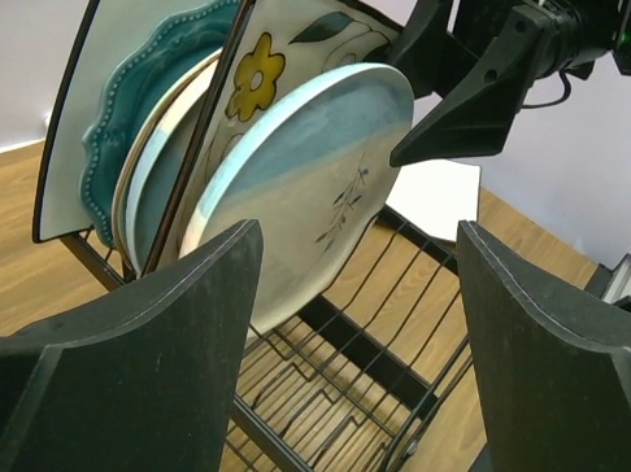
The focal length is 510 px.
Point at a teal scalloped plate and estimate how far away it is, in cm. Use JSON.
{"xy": [186, 36], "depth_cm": 29.6}
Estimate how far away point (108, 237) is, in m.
0.30
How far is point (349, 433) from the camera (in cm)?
51.0
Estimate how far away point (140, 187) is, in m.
0.26
